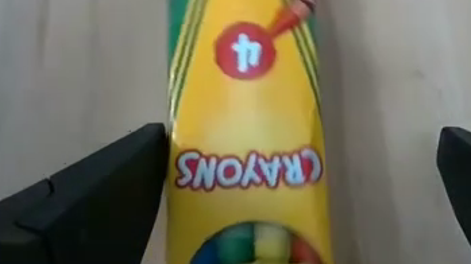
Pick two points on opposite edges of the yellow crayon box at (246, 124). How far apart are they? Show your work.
True size: about 3.5 cm
Edge pixels: (169, 124), (321, 124)
Size in pixels = 321 - 169 = 152 px
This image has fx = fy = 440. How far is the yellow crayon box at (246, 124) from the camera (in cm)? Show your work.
Depth = focal length * true size / size in pixels = 440 * 3.5 / 152 = 10.1 cm
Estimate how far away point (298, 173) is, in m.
0.096
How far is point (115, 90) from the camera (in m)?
0.115
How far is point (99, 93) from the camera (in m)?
0.115
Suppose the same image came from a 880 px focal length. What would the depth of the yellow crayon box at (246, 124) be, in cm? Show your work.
Depth = focal length * true size / size in pixels = 880 * 3.5 / 152 = 20.3 cm
